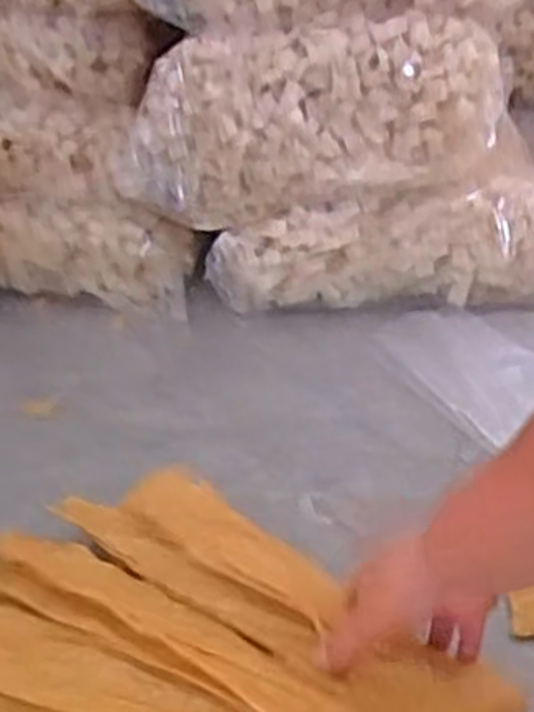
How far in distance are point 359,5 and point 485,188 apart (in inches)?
8.31

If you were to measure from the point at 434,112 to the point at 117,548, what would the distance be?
526 mm

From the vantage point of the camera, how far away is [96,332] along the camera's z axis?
43.21 inches

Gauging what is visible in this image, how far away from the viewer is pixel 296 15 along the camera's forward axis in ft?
3.255

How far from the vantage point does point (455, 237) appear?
103.5 centimetres

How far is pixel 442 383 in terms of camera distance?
0.926 m

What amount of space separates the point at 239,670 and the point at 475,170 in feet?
1.981

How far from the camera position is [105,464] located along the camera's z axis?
2.865 ft

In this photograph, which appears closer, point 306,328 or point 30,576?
point 30,576

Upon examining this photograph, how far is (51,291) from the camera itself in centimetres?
113.0

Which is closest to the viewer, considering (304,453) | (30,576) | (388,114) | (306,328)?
(30,576)

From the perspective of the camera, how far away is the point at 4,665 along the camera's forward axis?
0.622 m

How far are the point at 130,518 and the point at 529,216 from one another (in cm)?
55.0

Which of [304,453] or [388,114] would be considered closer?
[304,453]

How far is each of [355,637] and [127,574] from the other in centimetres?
19.7

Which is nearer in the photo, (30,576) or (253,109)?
(30,576)

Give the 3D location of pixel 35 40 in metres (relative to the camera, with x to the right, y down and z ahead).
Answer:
(-0.250, -0.327, 1.092)

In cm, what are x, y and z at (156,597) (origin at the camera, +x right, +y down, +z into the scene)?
(-7.8, 17.1, 65.6)

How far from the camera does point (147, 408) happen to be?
3.161 ft

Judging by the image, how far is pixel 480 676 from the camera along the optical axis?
0.600m

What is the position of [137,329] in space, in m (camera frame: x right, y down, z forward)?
(-0.149, -0.026, 1.107)

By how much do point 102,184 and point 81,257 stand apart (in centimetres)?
8.1

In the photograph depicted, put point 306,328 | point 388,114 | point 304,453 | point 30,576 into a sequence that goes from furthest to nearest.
point 306,328, point 388,114, point 304,453, point 30,576
